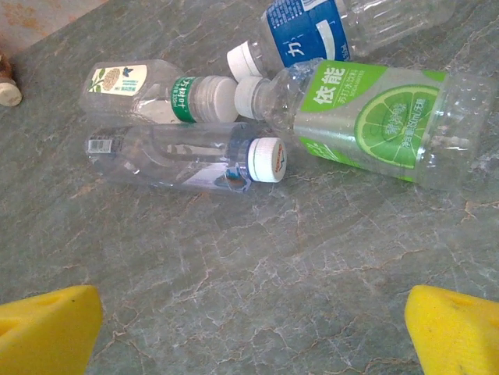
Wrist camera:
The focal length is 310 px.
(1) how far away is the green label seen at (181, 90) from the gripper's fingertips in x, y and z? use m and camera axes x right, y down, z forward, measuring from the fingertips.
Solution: (-0.060, -0.114, 0.160)
